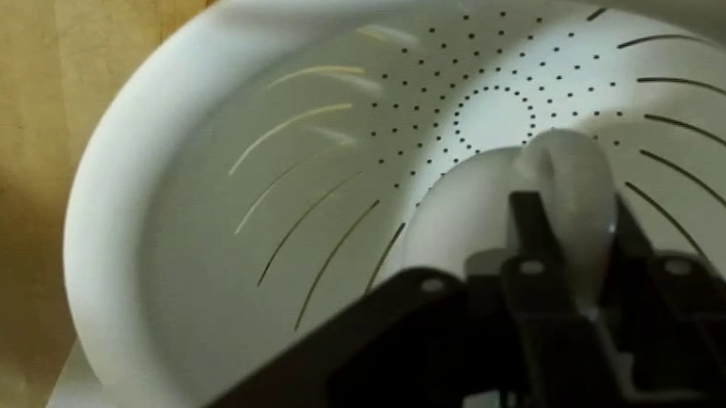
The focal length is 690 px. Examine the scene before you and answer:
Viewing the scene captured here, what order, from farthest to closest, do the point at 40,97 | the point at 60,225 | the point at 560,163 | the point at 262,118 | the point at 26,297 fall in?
the point at 26,297 → the point at 60,225 → the point at 40,97 → the point at 262,118 → the point at 560,163

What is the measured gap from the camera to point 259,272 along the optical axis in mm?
305

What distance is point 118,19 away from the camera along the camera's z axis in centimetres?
34.0

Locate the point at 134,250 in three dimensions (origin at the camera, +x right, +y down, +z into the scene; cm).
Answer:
(-6.6, 1.3, 21.1)

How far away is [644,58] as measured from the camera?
0.287 m

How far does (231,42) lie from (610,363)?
0.112 meters

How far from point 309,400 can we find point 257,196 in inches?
8.25

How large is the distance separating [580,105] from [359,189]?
0.117 meters

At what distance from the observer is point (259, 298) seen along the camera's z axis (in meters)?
0.305

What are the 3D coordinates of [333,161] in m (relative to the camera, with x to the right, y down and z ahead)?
(-0.014, -0.021, 0.336)

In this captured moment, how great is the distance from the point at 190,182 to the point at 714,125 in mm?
213

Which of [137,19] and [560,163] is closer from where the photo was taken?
[560,163]

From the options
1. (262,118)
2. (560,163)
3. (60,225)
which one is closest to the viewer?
(560,163)

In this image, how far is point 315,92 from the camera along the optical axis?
0.311m

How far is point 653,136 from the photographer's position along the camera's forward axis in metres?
0.310

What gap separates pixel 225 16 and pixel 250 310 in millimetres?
165

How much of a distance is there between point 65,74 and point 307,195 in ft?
0.462

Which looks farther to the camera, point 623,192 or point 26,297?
point 26,297

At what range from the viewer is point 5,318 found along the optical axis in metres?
0.481

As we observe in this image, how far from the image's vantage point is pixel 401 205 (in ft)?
1.184

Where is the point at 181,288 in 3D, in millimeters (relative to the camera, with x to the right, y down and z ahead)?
(-61, 28, 244)

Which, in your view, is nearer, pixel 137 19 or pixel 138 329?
pixel 138 329

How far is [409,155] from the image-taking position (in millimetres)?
349
